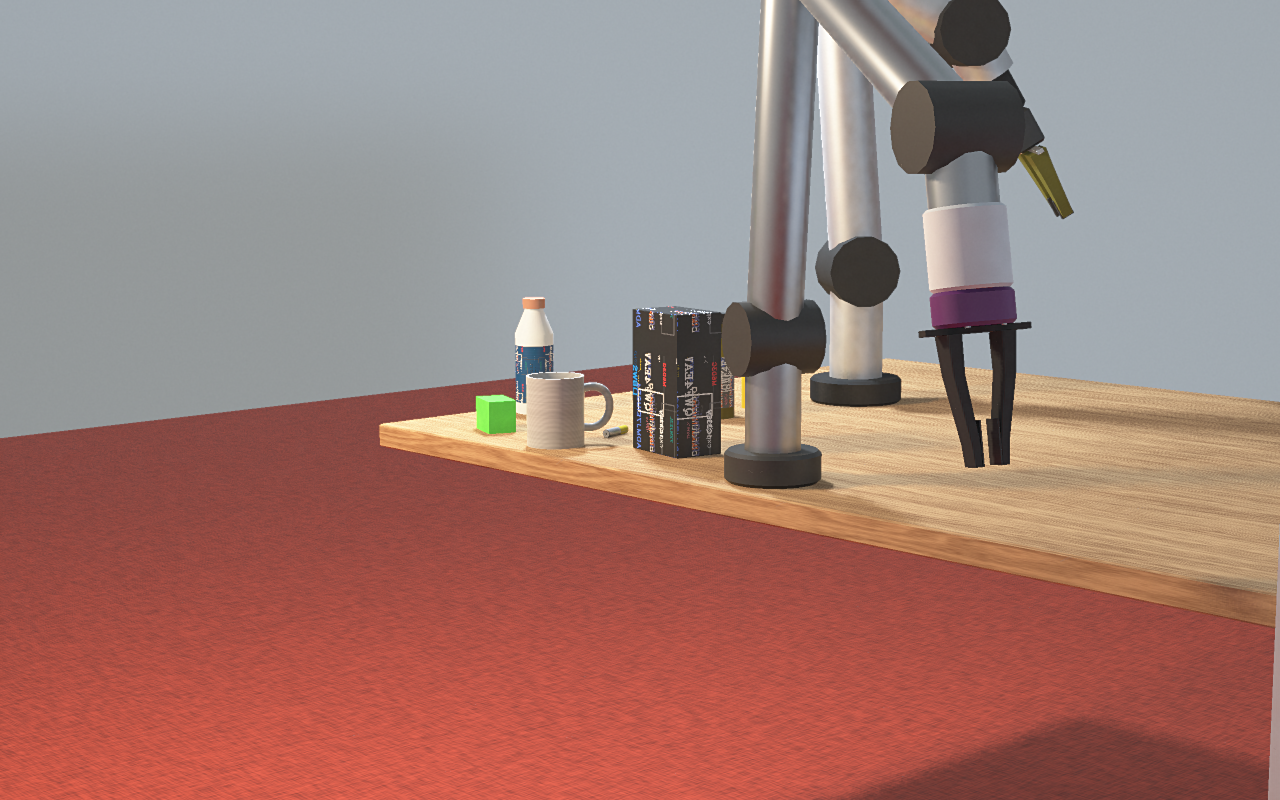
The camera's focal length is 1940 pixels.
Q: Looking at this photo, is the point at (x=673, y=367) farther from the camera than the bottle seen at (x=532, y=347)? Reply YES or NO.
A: NO
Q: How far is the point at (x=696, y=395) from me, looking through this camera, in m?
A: 2.27
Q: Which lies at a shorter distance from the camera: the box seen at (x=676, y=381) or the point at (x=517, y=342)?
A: box seen at (x=676, y=381)
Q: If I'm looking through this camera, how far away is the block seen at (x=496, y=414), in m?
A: 2.45
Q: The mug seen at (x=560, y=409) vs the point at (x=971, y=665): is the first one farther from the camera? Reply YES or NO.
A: NO
